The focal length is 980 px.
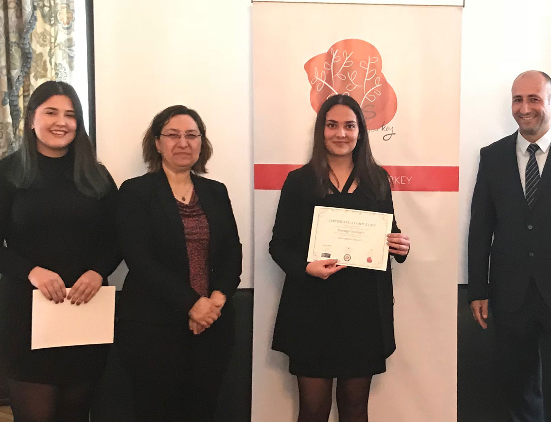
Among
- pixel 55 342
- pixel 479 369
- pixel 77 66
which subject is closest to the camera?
pixel 55 342

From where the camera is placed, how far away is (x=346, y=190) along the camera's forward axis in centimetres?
339

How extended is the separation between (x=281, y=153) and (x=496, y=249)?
858 mm

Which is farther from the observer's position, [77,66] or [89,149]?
[77,66]

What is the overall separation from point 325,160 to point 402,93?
44 cm

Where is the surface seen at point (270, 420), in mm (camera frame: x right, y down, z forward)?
(-16, 766, 3617)

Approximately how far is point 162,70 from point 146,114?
0.17m

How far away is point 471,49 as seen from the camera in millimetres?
3730

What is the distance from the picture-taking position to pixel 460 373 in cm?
388

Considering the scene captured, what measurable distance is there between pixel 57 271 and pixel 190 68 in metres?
0.95

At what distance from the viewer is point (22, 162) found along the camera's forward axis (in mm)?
3203

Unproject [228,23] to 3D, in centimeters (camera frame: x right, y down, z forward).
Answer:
(-17, -69, 371)

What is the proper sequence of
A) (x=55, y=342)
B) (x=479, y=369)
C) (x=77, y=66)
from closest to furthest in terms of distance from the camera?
(x=55, y=342) → (x=479, y=369) → (x=77, y=66)

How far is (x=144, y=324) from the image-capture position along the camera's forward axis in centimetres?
329

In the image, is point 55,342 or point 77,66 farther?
point 77,66

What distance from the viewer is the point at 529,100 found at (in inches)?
136

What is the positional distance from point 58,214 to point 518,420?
1812mm

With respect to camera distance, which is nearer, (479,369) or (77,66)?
(479,369)

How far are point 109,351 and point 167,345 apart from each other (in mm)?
281

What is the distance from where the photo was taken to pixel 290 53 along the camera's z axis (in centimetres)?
360

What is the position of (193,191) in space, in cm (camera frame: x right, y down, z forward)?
(-27, -6, 336)

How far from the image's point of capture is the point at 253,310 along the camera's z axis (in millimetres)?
3657

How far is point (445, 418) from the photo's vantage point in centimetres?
365
